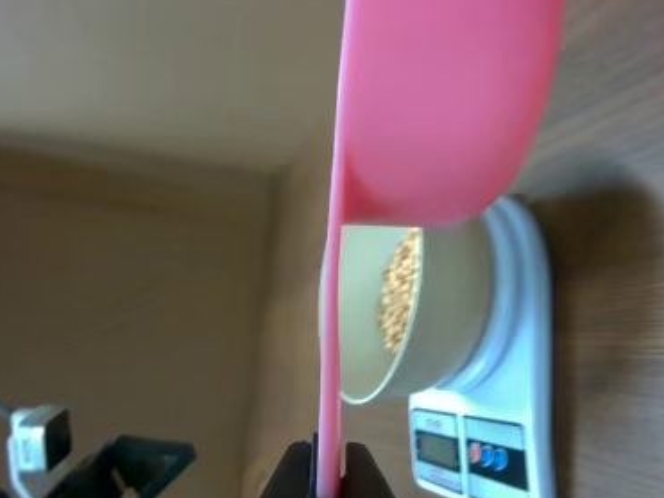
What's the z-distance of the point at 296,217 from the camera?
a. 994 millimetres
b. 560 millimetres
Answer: a
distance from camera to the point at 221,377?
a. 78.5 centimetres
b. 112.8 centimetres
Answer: b
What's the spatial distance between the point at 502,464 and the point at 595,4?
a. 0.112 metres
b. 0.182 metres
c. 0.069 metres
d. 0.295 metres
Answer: d
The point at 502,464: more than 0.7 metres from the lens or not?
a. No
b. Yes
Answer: a
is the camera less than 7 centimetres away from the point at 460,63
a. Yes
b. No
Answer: b
